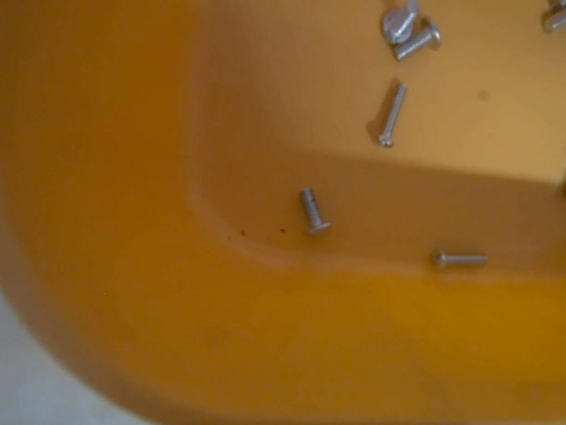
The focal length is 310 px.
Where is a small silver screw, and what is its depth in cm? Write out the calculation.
Position in the image: (319, 226)
Endpoints: (299, 194), (321, 232)
Size in pixels = √((321 - 299)² + (232 - 194)²) = 44 px
Real size ≈ 1.5 cm
Depth = focal length × real size / size in pixels = 310 × 1.5 / 44 = 10.6 cm
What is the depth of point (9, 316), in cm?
10.6
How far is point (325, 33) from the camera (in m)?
0.11
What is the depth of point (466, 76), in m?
0.12
